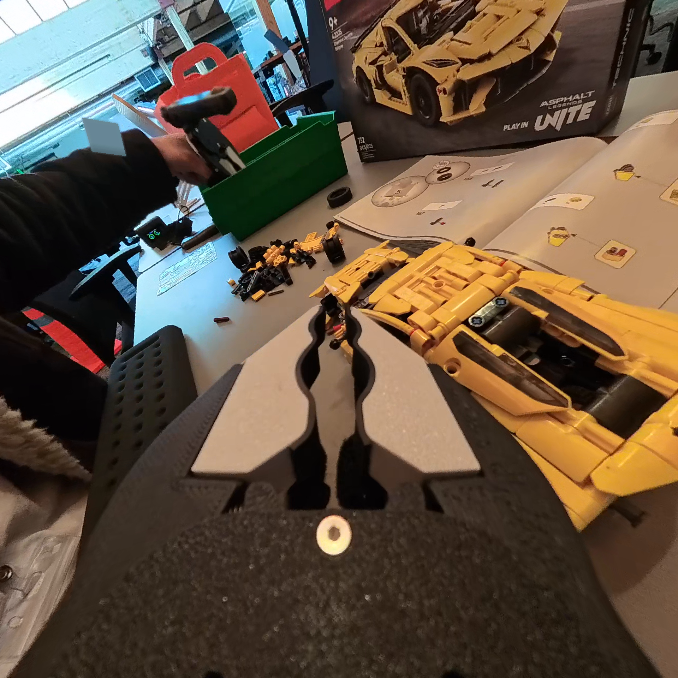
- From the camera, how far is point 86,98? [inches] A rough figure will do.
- 180in
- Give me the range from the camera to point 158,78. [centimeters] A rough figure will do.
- 497cm
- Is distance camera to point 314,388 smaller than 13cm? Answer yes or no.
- No
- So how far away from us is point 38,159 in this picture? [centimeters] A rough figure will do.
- 451cm
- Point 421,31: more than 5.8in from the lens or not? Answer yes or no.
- Yes
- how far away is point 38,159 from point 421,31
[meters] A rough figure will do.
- 6.85m
